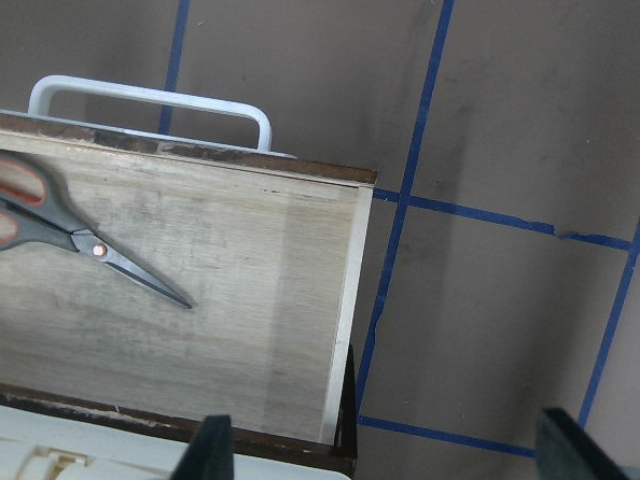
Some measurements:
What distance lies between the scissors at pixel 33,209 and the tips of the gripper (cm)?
About 33.0 centimeters.
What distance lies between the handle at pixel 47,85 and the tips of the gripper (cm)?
About 32.2 centimeters.
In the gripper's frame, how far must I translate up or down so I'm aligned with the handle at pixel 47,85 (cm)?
14.4 centimeters up.
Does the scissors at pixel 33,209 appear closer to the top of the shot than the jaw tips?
Yes.
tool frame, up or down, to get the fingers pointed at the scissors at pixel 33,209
Up.
